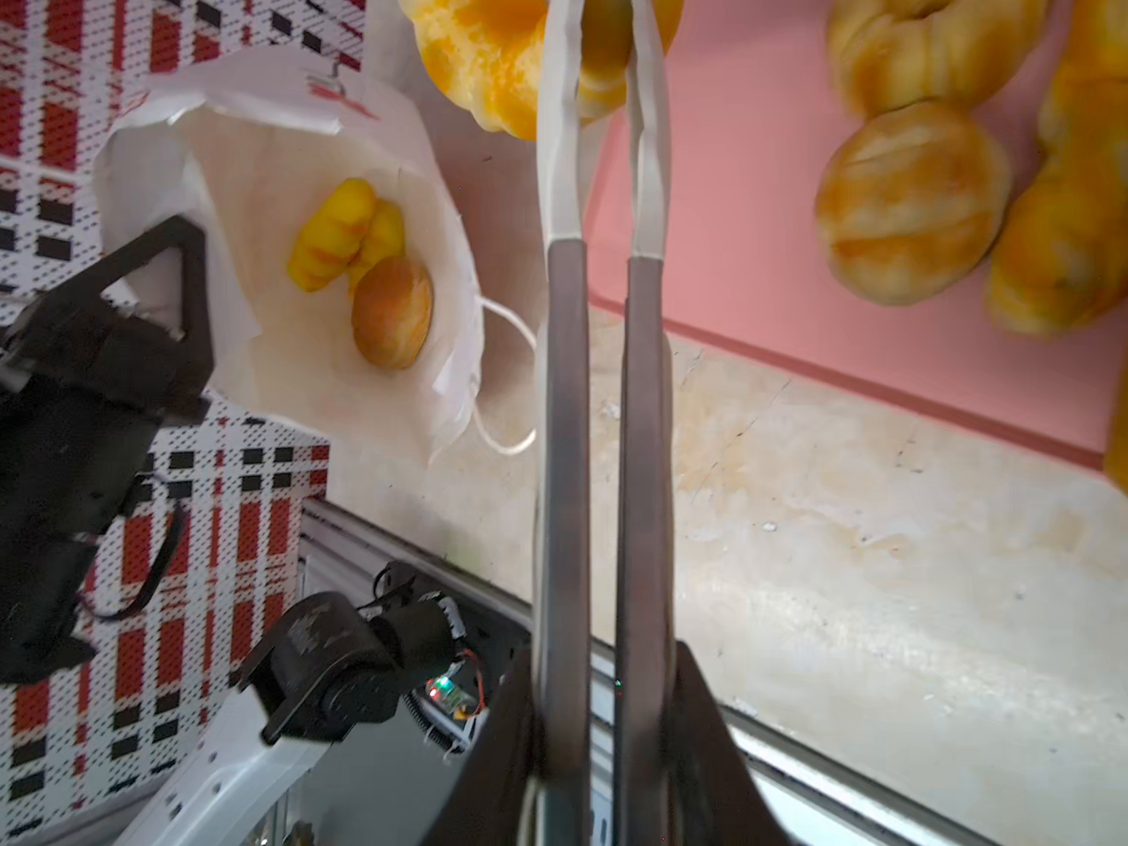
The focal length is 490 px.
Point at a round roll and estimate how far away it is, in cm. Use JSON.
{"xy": [909, 199], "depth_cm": 20.6}
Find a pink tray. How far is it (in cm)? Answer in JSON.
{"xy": [717, 199], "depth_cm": 30.6}
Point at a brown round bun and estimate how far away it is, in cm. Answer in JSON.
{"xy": [391, 322], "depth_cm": 38.3}
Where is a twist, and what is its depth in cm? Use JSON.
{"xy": [1095, 170], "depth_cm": 18.4}
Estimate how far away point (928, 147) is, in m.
0.203
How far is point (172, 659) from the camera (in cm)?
54.5
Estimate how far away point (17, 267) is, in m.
0.432
